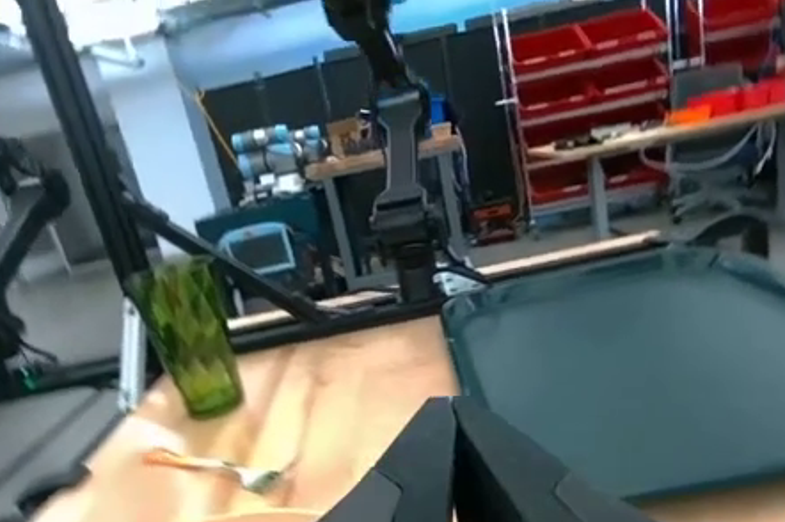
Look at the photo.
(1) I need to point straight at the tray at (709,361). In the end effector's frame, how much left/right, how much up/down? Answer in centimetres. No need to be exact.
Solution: The alignment correction needed for the tray at (709,361) in the end effector's frame is 25 centimetres to the right and 14 centimetres down.
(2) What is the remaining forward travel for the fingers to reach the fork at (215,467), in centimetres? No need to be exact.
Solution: That'd be 31 centimetres.
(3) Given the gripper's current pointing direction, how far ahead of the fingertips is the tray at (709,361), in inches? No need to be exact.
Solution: 13 inches from the fingertips.
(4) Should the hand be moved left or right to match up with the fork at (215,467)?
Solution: From what I can see, left.
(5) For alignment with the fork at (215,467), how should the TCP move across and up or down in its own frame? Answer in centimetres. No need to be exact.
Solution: Aligning the claw with the fork at (215,467) in the gripper's frame takes 16 centimetres to the left and 23 centimetres down.
